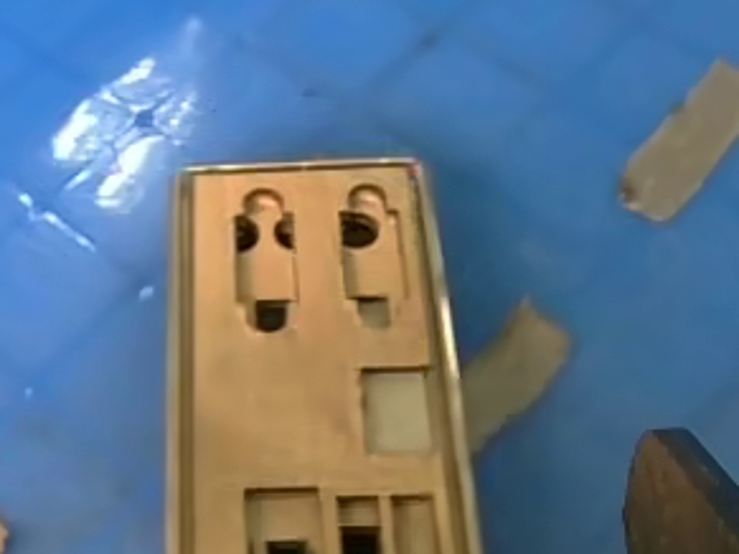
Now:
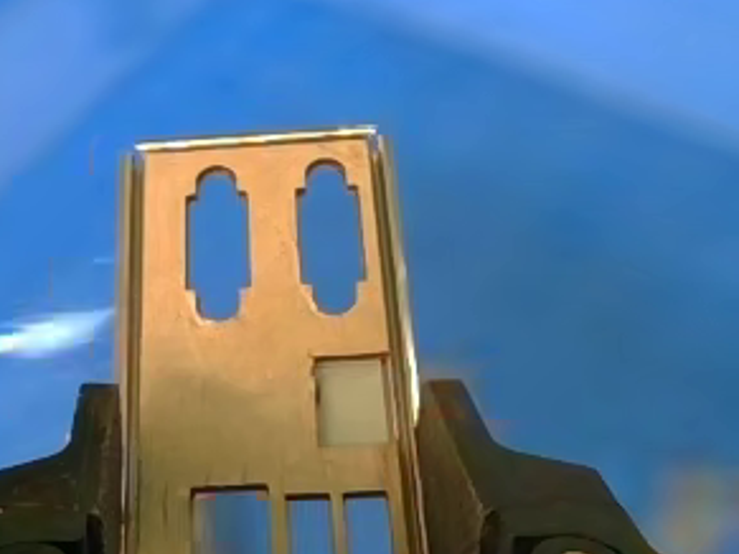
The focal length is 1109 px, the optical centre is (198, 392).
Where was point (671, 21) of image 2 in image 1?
out of view
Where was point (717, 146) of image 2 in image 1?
out of view
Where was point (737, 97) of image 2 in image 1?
out of view
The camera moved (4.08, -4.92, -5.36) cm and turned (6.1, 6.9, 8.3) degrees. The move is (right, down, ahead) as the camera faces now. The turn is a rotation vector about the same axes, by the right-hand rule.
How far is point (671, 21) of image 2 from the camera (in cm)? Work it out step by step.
Same point in image 1: out of view, so can't triangulate
Depth ≈ 32.6 cm
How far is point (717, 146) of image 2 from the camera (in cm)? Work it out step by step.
Same point in image 1: out of view, so can't triangulate
Depth ≈ 34.0 cm
